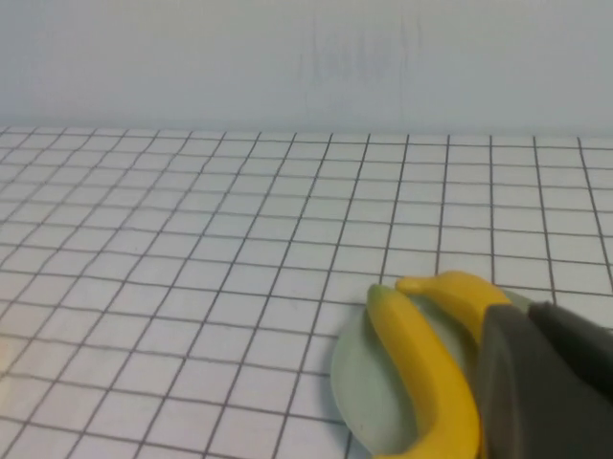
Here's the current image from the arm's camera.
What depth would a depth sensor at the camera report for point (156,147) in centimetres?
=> 76.4 centimeters
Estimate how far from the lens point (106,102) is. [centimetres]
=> 80.0 centimeters
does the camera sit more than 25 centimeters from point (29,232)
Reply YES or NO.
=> YES
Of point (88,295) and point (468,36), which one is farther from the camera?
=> point (468,36)
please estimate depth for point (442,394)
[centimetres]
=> 37.6 centimeters
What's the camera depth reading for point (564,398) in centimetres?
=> 8.1 centimeters
